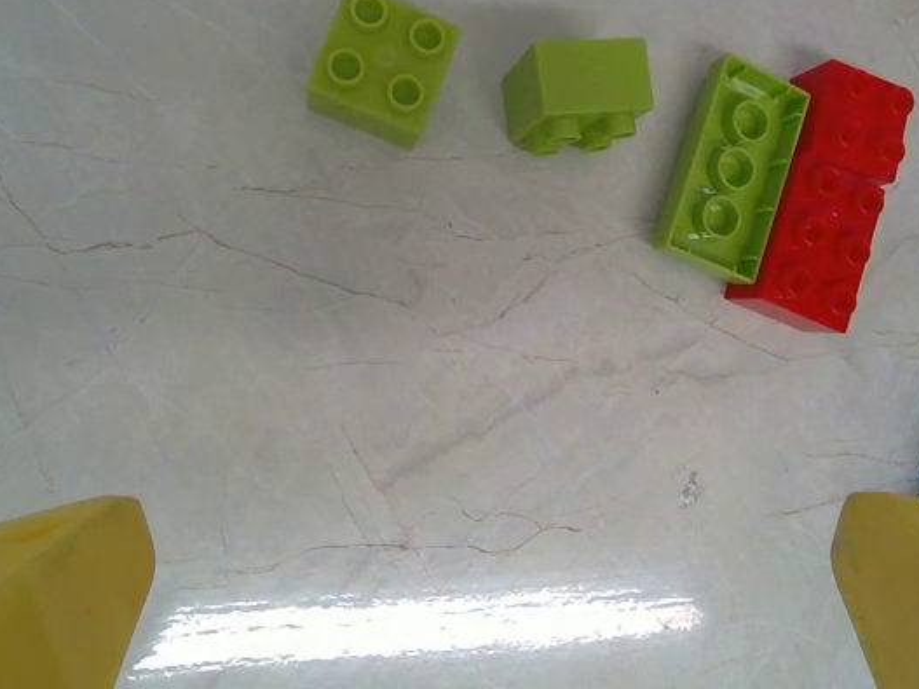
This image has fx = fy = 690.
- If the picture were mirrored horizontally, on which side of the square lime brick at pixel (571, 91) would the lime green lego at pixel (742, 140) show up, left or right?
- left
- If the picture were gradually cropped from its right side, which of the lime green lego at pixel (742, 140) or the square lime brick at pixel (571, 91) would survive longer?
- the square lime brick
